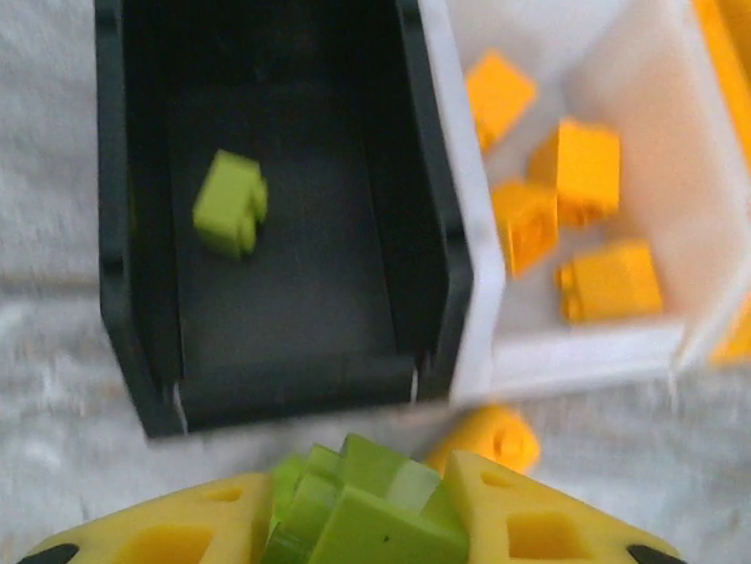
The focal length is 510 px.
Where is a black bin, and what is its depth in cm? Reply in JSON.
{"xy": [306, 82], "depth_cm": 26.1}
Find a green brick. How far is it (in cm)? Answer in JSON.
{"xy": [370, 538], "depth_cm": 6.2}
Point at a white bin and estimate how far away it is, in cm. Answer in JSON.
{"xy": [616, 59], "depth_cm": 24.0}
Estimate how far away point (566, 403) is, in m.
0.249
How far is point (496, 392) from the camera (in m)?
0.212
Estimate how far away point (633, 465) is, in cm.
24.6
